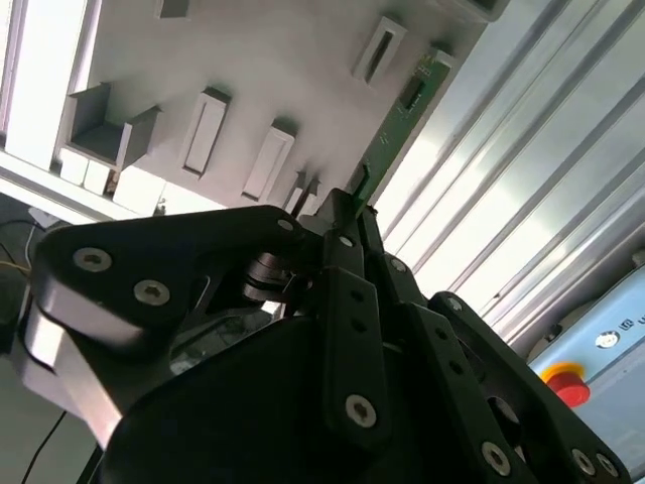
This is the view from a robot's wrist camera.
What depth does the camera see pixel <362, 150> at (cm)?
I'd estimate 27.0 cm.
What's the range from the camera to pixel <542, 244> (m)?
Maybe 0.313 m.
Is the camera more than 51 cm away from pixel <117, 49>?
No
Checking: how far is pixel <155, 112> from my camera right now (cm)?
26.0 cm, roughly.
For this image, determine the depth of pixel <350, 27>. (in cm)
Pixel <350, 27> sits about 23.4 cm away.
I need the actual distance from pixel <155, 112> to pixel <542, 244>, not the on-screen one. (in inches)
Close to 11.9 in.
